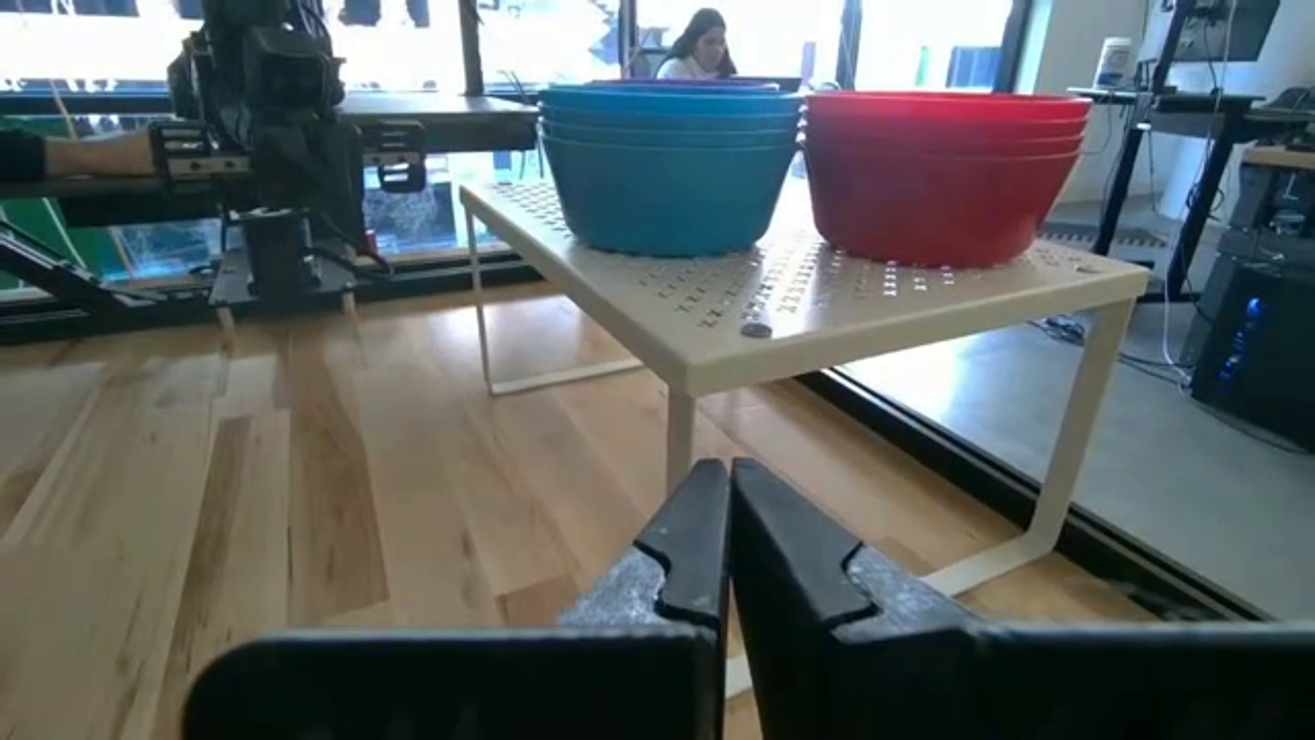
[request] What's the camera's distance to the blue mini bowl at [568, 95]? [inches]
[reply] Maybe 10.7 inches.
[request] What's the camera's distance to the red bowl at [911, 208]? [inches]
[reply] Maybe 10.8 inches.
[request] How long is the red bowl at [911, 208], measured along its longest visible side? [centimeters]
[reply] 9.9 centimeters, roughly.
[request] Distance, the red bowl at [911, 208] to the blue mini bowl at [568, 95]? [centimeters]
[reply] Estimated: 14.8 centimeters.
